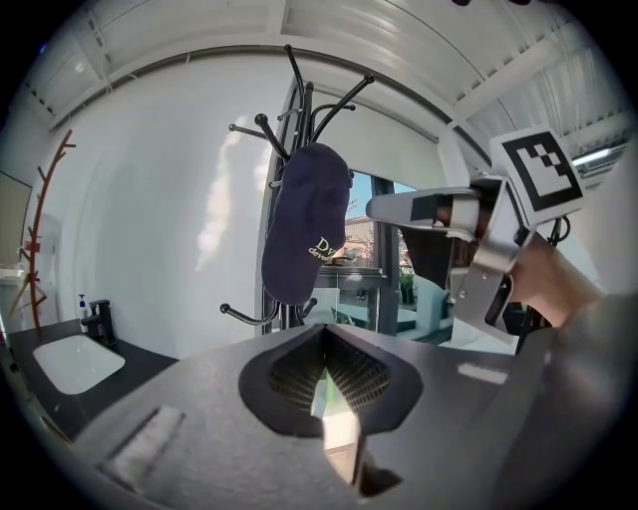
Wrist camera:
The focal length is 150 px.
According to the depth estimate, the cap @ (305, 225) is 202 mm from the camera.
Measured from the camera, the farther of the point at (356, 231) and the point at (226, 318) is the point at (356, 231).
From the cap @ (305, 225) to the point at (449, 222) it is 162 mm.
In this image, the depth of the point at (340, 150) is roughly 821 mm.
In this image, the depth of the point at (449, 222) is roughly 95 mm.
